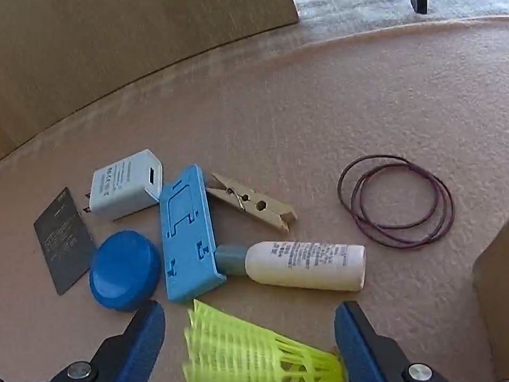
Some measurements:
If the arm picks up objects in order from the right of the image to the left, which does it grab first, the white bottle at <303, 266> or the white charger? the white bottle
A lid slides in horizontally and hides the white charger only after hiding the white bottle at <303, 266>. From which side of the image does it enter: right or left? right
Horizontally in the camera view, the space between the yellow shuttlecock and the dark card at <64, 241> lies on which side of the dark card at <64, 241>, right or left? right
Should the camera pan left to bring the blue round lid to the centre of the shot? yes
Tap the wooden clothespin on its left side, camera view. Does the wooden clothespin end up closer or farther, relative to the dark card at <64, 241>? farther
Starting above the blue round lid, does the gripper need to move right in the image to reach the wooden clothespin? yes
